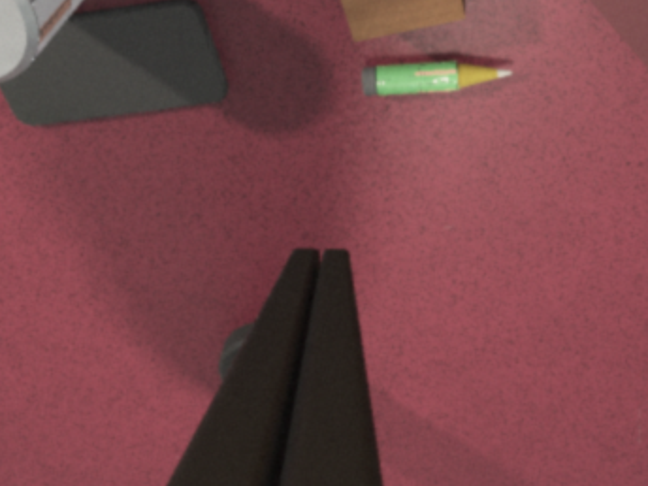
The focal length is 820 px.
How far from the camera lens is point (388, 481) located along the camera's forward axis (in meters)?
0.802

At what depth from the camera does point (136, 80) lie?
524mm

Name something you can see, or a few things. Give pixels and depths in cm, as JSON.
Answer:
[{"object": "marker", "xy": [424, 78], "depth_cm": 48.7}, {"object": "phone", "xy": [121, 64], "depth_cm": 51.8}]

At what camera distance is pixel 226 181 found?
581 millimetres

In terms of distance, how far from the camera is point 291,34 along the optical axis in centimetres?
49.8

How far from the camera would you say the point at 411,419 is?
2.413 feet

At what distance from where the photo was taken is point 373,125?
53.4 centimetres
